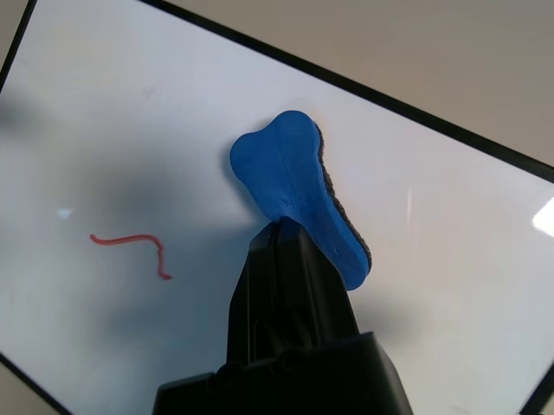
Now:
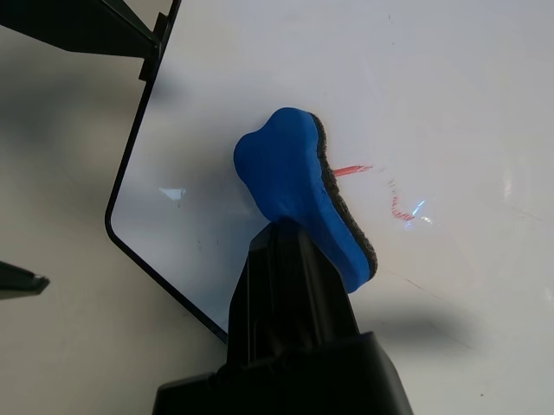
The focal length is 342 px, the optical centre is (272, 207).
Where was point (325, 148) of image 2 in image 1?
moved
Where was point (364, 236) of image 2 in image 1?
moved
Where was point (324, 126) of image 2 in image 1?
moved
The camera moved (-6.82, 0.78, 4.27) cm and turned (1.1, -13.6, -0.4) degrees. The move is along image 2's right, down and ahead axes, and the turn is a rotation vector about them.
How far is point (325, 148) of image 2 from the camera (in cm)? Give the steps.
In image 1: it moved, so can't triangulate
Depth ~ 13.8 cm
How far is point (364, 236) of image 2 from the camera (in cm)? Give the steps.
In image 1: it moved, so can't triangulate
Depth ~ 13.5 cm
